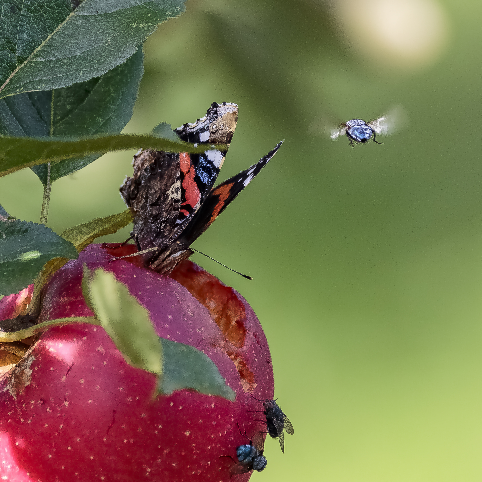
1. Check: the red admiral butterfly nearer than 240mm to camera? Return a boolean.
True
2. Check: the dark green leaf at (x=86, y=111) nearer than 64mm to camera? Return a boolean.
False
3. Check: the surface at (x=248, y=39) nearer than 100mm to camera? Return a boolean.
False
4. Check: the blue metallic fly at (x=372, y=126) nearer than 90mm to camera? Return a boolean.
False
